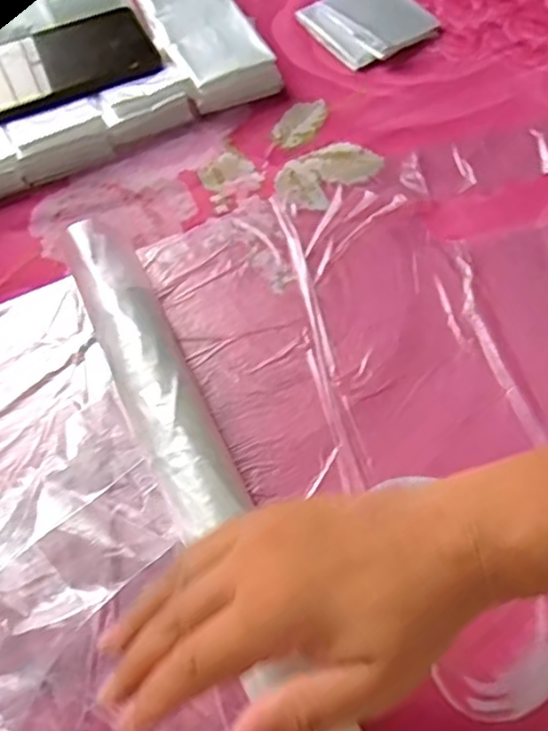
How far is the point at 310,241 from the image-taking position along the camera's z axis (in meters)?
0.430

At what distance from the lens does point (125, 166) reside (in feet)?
1.553

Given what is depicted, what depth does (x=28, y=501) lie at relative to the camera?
0.354 m

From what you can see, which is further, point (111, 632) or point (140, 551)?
point (140, 551)

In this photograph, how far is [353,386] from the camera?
0.378 m

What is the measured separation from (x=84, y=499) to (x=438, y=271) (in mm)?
256

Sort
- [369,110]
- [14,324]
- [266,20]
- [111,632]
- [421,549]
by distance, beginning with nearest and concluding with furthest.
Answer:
[421,549] < [111,632] < [14,324] < [369,110] < [266,20]

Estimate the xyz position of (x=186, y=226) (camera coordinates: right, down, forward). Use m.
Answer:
(-0.059, -0.094, 0.444)

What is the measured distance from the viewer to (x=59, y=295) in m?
0.422

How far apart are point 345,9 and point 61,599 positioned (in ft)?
1.554

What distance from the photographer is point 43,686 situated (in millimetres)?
310

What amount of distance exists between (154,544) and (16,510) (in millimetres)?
79

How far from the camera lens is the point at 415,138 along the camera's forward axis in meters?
0.466

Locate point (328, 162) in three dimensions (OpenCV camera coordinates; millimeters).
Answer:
(39, -144, 463)

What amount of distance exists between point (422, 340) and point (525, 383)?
0.065 metres

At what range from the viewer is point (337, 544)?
8.45 inches

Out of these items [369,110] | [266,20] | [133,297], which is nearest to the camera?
[133,297]

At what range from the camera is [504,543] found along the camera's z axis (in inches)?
8.32

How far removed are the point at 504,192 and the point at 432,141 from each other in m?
0.066

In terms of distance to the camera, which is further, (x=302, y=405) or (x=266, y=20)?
(x=266, y=20)

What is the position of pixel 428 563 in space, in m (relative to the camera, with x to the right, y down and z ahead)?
(0.052, 0.067, 0.210)

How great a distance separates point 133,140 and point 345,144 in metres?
0.154

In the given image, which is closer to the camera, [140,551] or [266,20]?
[140,551]
